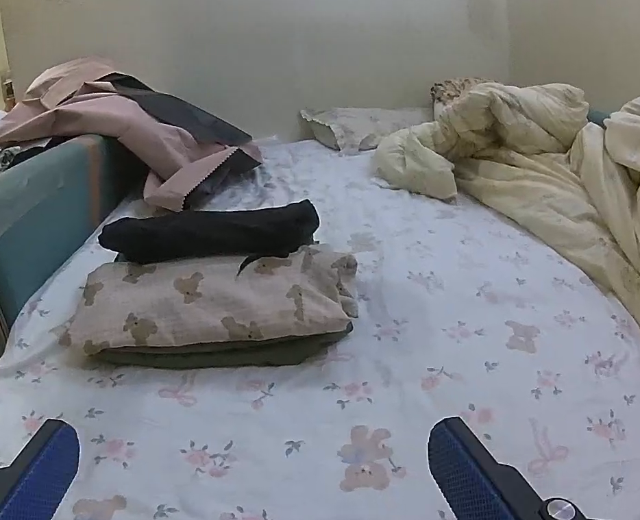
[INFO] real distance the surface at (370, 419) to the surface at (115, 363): 0.309 m
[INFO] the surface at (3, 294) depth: 0.455 m
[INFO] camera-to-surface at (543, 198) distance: 0.764 m
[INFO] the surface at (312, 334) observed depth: 0.499 m
